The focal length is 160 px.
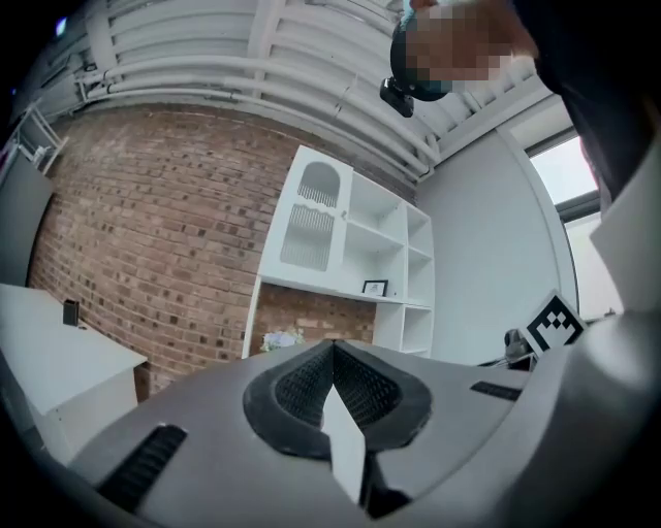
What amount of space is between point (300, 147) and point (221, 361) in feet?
3.673

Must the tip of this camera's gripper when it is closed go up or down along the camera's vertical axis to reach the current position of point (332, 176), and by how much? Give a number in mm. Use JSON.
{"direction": "up", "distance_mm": 460}

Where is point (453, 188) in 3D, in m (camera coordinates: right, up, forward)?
(1.157, 0.685, 1.150)

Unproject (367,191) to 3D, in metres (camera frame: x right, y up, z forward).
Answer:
(0.223, 0.423, 0.878)

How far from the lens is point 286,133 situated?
3.293 feet

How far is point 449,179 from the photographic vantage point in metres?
1.192

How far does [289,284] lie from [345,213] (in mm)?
384

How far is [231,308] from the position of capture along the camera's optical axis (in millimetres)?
681

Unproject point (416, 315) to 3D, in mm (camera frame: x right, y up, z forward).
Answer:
(574, -358, 924)

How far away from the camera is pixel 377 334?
0.856m

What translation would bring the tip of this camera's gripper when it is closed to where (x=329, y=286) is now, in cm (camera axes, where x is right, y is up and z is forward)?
(-0.8, -4.0, 46.8)

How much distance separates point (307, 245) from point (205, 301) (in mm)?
587

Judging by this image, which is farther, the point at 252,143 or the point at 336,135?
the point at 336,135

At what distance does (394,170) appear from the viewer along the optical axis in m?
1.408

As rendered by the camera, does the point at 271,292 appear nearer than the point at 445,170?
Yes

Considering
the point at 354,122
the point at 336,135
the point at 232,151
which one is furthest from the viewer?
the point at 336,135

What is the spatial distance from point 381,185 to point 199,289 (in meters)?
1.565

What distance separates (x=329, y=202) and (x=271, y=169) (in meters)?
0.571

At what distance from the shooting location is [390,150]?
1.108m

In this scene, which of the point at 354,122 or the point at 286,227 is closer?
the point at 286,227

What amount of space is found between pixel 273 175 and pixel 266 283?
679 mm

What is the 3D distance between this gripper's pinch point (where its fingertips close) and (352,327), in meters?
0.904

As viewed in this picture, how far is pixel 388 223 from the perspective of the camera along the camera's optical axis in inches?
38.91

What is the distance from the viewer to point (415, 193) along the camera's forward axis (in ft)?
5.126

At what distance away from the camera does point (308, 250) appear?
580 mm

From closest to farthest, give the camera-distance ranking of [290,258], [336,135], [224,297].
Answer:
[290,258], [224,297], [336,135]

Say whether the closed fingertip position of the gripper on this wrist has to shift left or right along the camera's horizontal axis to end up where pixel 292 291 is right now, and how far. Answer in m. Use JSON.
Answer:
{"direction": "left", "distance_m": 0.210}
